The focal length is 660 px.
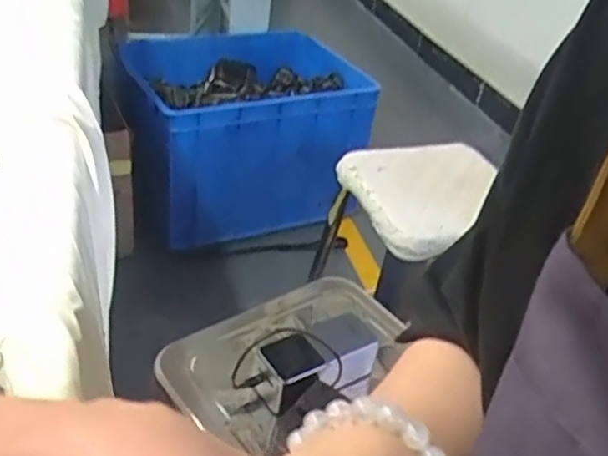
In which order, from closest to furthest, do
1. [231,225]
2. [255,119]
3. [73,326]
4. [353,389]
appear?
1. [73,326]
2. [353,389]
3. [255,119]
4. [231,225]

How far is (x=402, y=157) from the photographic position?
130.2 centimetres

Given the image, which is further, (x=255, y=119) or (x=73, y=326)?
(x=255, y=119)

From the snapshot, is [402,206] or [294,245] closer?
[402,206]

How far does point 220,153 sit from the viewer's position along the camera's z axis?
1598 mm

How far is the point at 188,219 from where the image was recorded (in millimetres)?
1642

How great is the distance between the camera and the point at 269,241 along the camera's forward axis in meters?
1.828

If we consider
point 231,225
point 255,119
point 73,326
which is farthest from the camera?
point 231,225

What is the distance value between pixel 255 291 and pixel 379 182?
653 mm

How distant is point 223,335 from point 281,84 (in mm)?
1298

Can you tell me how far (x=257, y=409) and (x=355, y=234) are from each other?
1.125m

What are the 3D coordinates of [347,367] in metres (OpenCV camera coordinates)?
(0.044, 0.143, 0.683)

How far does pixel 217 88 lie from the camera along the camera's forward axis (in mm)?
1855

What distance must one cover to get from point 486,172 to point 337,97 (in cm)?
49.9

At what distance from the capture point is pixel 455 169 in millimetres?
1293

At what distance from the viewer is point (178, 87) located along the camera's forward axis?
177.6cm

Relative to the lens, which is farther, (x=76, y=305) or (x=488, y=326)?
(x=76, y=305)

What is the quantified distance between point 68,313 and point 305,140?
4.494 feet

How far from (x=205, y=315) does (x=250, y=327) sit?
99.3cm

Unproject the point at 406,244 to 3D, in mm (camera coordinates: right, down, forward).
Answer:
(171, 27, 1116)

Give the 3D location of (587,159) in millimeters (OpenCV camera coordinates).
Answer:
(107, -26, 256)

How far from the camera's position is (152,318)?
1.644 metres

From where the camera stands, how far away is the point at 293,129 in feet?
5.564
